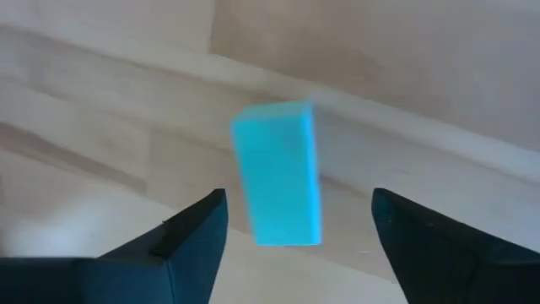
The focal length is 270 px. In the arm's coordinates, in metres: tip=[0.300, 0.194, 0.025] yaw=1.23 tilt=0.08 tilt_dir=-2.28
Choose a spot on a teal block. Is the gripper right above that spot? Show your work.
Teal block: pixel (272, 131)
Spot straight below the gripper: (297, 199)
Error right in the picture ≈ -0.010 m
Error up in the picture ≈ 0.028 m
Picture right, in the arm's axes = (cos(yaw), sin(yaw)) = (cos(1.23), sin(1.23)) = (0.334, 0.942)
Picture up, in the arm's axes = (-sin(yaw), cos(yaw)) = (-0.942, 0.334)
Move = error right * picture right + error up * picture up = -0.010 * (0.334, 0.942) + 0.028 * (-0.942, 0.334) = (-0.030, 0.000) m
New position = tip + move = (0.300, 0.194) + (-0.030, 0.000) = (0.270, 0.194) m
Distance to move = sqrt((-0.030)^2 + 0.000^2) = 0.030 m
Lined up (within 0.02 m)? 0.030 >= 0.02, so no
